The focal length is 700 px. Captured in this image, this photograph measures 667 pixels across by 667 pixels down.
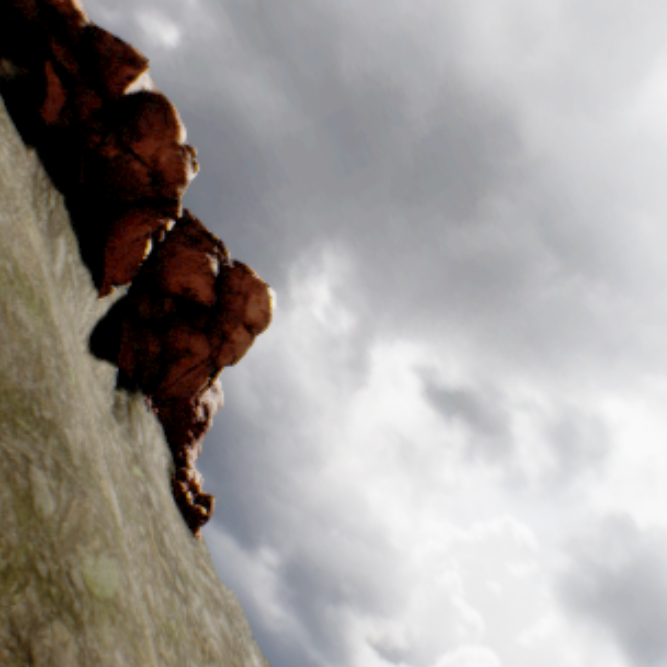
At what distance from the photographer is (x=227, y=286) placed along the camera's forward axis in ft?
120

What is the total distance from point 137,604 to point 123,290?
13987 millimetres

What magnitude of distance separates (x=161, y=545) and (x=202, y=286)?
12.4 m

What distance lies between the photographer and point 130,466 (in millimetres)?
27441

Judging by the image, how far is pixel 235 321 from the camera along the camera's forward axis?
3592cm

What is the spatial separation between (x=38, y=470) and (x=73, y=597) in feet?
8.62

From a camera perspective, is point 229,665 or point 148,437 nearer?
point 229,665

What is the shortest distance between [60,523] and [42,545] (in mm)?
888

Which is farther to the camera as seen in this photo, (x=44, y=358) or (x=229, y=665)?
(x=229, y=665)

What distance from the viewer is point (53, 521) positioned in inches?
610

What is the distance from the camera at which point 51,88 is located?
76.3 feet

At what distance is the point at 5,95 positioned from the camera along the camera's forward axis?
21.4 meters

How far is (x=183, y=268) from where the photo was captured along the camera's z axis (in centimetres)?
3457

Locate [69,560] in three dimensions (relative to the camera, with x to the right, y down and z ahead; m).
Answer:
(-5.21, 4.51, 15.42)

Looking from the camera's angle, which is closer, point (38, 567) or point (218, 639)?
point (38, 567)

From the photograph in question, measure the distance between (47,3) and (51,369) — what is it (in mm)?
13622

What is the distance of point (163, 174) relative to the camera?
2666cm

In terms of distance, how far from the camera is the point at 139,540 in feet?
80.9

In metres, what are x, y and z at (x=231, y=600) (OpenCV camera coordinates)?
(-7.87, 21.36, 60.06)

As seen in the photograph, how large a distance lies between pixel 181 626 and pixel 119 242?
44.4 feet

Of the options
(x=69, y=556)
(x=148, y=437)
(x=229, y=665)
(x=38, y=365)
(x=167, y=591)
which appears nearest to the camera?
(x=69, y=556)

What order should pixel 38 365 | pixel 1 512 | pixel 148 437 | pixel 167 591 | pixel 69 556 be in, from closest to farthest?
pixel 1 512 < pixel 69 556 < pixel 38 365 < pixel 167 591 < pixel 148 437

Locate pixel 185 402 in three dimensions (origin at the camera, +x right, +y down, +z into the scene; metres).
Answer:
(-7.11, 3.27, 36.49)
